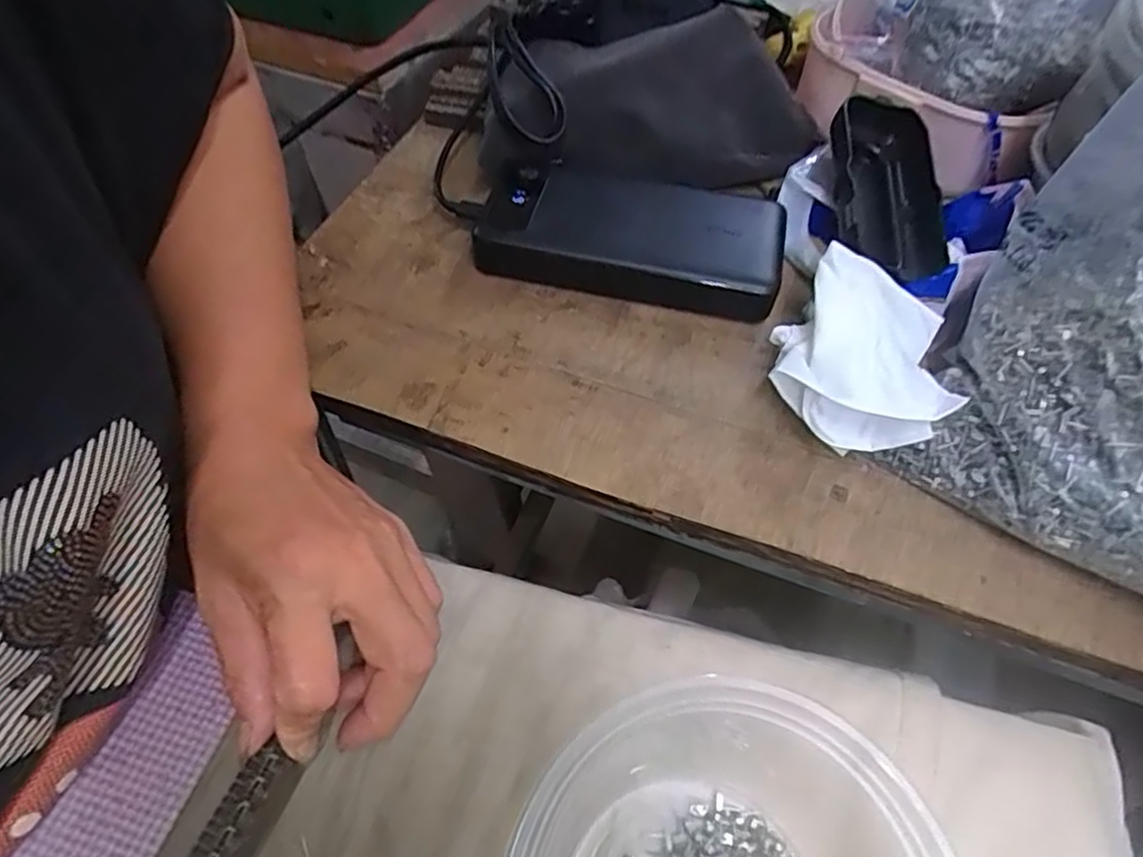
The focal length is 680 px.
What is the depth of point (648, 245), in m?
0.346
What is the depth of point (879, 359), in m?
0.285
